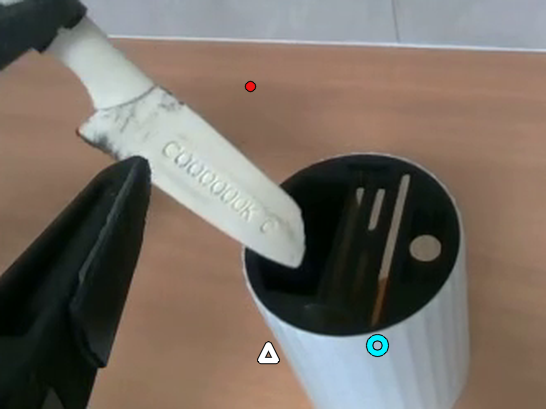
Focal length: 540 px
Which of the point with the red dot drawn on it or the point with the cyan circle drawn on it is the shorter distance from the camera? The point with the cyan circle drawn on it
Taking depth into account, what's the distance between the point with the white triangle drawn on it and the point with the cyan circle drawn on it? 9.6 inches
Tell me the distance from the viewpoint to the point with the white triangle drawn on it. 21.3 inches
